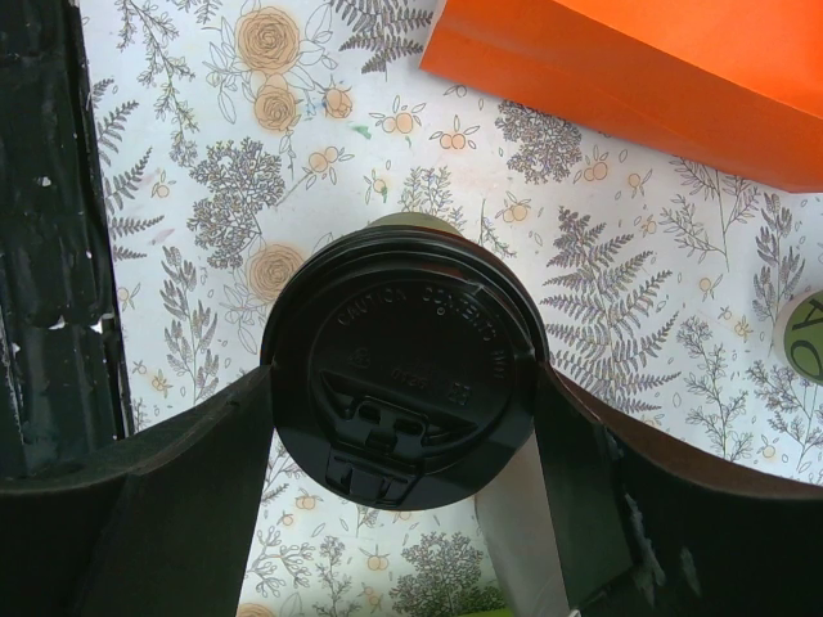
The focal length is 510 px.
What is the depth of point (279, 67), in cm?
31.7
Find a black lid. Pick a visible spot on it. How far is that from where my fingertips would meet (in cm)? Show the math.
Where the fingertips would meet: at (407, 379), depth ~ 14.9 cm
Black lid: at (404, 339), depth ~ 13.9 cm
Ahead = object depth - fingertip depth = 13.9 - 14.9 = -1.0 cm
Right of the fingertips ~ -0.1 cm
Down from the fingertips ~ -1.2 cm
Distance = sqrt(ahead**2 + right**2 + down**2) = sqrt((-1.0)**2 + (-0.1)**2 + (-1.2)**2) = 1.6 cm
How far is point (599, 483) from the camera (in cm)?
9.5
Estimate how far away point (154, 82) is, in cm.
31.5
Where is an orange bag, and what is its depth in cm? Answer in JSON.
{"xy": [713, 82], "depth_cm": 22.2}
